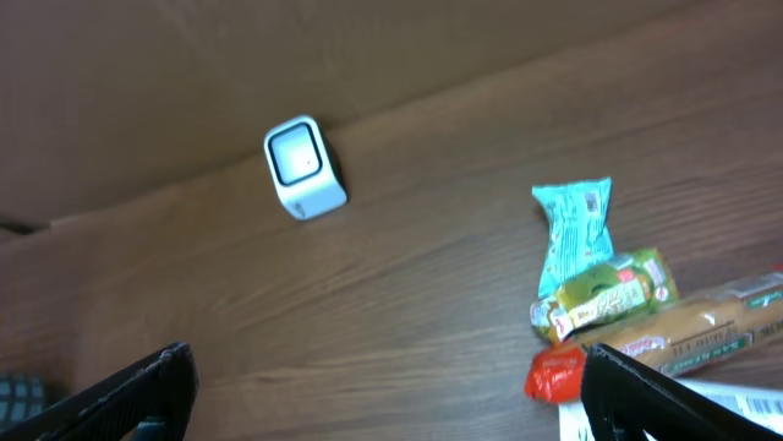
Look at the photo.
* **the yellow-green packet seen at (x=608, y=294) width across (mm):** 58
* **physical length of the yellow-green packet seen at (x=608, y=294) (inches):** 5.5
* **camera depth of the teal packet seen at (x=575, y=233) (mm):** 442
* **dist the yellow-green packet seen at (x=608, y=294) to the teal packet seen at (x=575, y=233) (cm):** 8.3
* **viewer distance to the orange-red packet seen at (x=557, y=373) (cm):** 35.3
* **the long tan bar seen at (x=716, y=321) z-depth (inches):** 13.2
